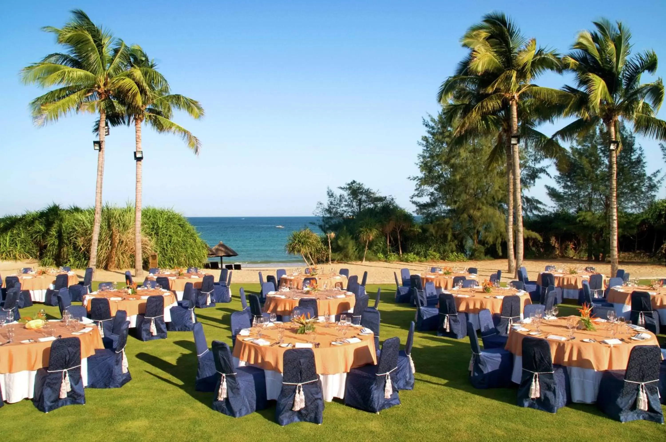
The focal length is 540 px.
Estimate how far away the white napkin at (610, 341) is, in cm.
745.7
